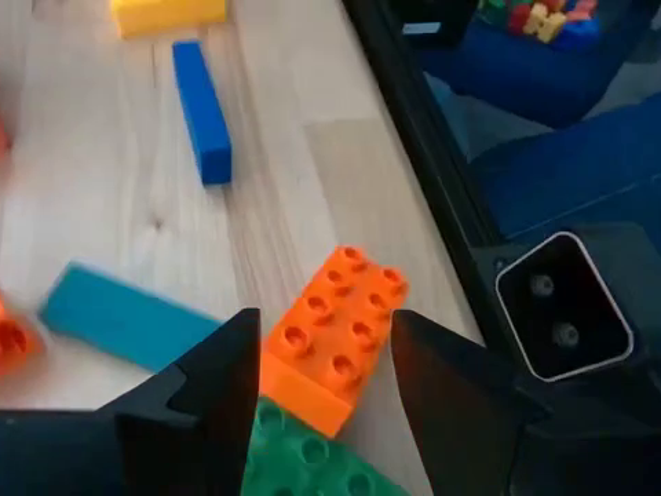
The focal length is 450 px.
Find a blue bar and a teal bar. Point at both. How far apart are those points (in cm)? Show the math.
Blue bar: pixel (203, 112), depth ≈ 19.7 cm
Teal bar: pixel (126, 317), depth ≈ 15.8 cm
Offset in the image plane ≈ 8.8 cm
Depth offset = 19.7 - 15.8 = 3.9 cm
Straight-line distance = sqrt(offset in the image plane^2 + depth offset^2) = sqrt(8.8^2 + 3.9^2) = 9.6 cm
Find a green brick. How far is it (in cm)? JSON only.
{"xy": [302, 462], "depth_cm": 12.7}
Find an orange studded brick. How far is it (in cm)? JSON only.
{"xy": [338, 324], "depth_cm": 14.2}
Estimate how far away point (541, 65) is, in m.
0.720
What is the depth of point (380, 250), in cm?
19.6
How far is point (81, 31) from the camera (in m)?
0.253
